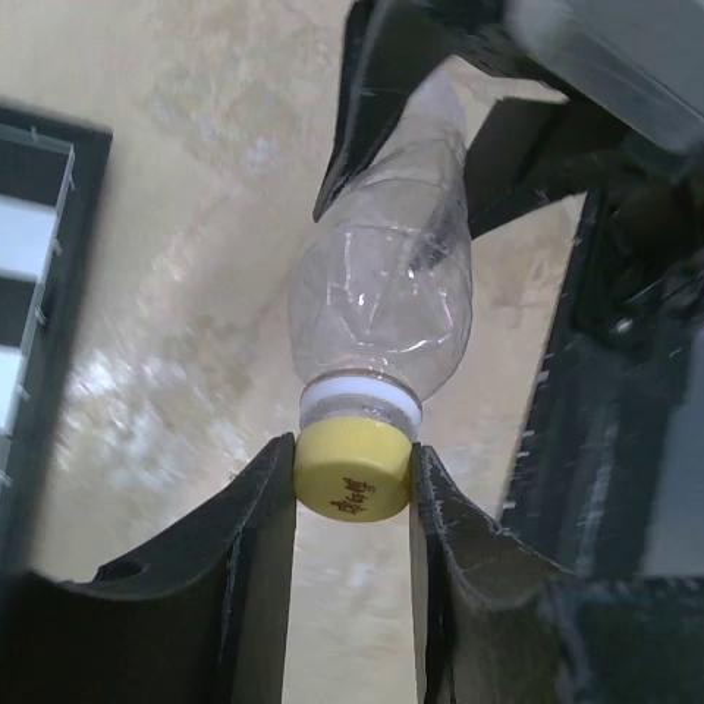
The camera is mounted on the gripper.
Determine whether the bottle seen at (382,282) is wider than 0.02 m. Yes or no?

Yes.

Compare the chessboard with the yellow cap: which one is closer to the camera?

yellow cap

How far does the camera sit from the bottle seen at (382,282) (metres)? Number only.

0.153

